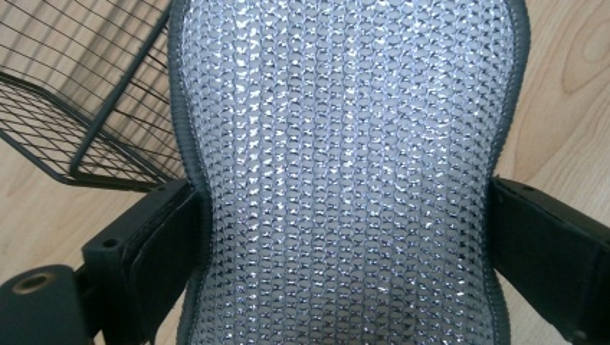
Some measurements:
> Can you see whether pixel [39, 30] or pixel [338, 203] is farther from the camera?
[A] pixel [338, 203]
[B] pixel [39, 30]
[B]
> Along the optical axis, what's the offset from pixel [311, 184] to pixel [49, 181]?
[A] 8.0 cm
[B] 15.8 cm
[B]
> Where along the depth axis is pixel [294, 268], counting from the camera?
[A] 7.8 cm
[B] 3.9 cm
[A]
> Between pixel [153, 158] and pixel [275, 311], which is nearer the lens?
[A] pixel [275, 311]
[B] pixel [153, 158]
[A]
